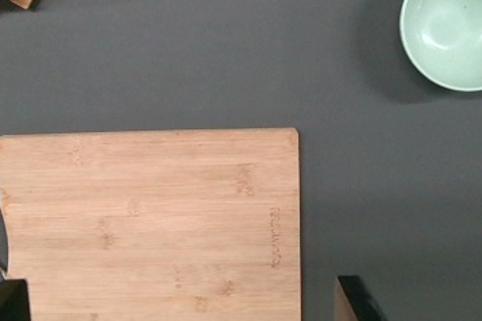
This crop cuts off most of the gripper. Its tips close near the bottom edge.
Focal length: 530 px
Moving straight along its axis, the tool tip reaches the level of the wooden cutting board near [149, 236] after sixteen inches.
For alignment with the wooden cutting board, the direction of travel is left.
